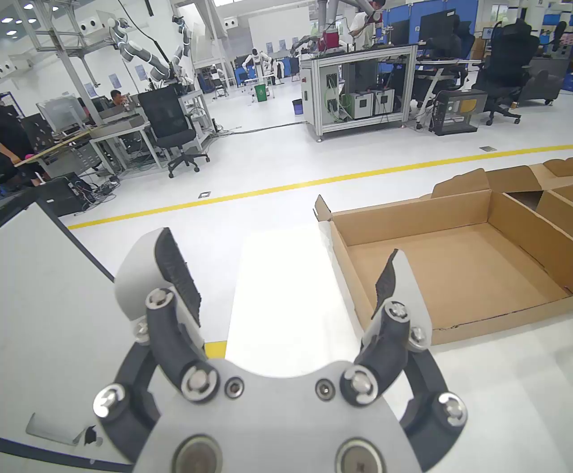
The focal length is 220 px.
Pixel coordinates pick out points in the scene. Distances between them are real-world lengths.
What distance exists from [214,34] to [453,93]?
20.510 feet

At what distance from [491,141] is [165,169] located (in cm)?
404.1

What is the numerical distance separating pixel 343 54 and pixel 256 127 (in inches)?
74.60

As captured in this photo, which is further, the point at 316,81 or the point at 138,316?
the point at 316,81

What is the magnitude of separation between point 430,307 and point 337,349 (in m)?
0.148

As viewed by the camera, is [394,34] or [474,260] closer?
[474,260]

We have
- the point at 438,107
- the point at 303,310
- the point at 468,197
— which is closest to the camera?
the point at 303,310

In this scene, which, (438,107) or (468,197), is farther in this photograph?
(438,107)

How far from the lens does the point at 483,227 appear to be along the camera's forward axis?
15.33 inches

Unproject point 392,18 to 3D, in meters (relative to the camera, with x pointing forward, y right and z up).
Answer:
(2.977, 1.738, 3.386)

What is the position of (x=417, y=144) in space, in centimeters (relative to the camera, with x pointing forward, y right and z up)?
(224.8, 150.0, 103.1)

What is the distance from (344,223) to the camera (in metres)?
0.406

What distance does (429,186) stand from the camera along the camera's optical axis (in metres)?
1.683

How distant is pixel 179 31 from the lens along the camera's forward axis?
299.9 cm

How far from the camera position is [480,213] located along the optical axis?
393 mm

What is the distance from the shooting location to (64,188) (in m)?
2.445

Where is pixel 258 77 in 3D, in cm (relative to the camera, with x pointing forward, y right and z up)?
(587.4, -59.8, 455.9)

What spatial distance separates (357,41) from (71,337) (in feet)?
12.626

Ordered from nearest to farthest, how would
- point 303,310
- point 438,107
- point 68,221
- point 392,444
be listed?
point 392,444 → point 303,310 → point 438,107 → point 68,221

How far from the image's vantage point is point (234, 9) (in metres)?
5.200

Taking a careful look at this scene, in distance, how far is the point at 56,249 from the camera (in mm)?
403

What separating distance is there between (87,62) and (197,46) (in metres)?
3.524

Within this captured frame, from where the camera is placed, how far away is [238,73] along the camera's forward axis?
6103 mm
